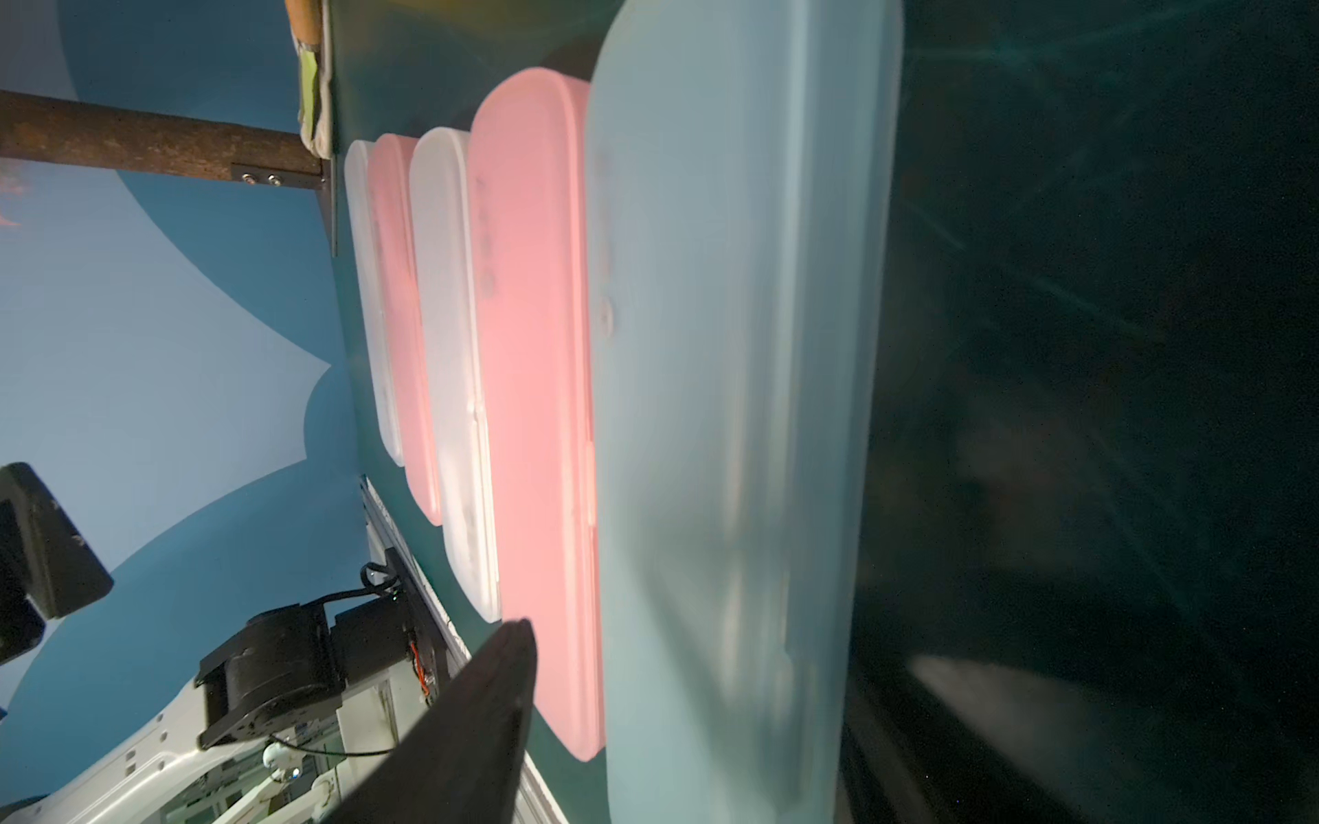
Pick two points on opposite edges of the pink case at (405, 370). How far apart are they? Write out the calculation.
Real span ≈ 21.2 cm
Edge pixels: (390, 135), (414, 499)
Apparent span = √((414 - 390)² + (499 - 135)²) = 365 px
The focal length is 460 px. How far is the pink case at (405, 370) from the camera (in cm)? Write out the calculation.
Depth = focal length × real span / apparent span = 460 × 21.2 / 365 = 26.7 cm
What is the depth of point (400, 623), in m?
0.459
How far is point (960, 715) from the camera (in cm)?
8.1
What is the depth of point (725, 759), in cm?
8.7
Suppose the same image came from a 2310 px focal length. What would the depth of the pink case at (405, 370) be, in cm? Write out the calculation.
Depth = focal length × real span / apparent span = 2310 × 21.2 / 365 = 134.2 cm
